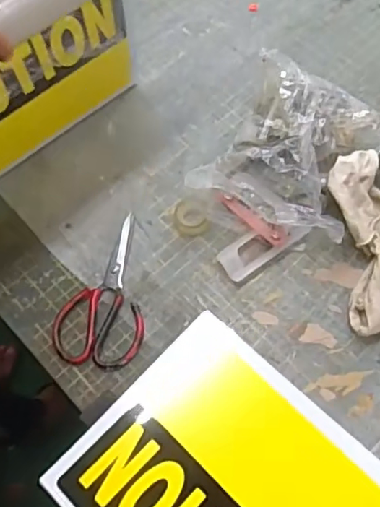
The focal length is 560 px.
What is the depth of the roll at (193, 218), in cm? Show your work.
Edges: (191, 200), (191, 236)
Physical size ≈ 4.9 cm
Apparent size = 236 - 200 = 36 px
Depth = focal length × physical size / apparent size = 560 × 4.9 / 36 = 76.2 cm
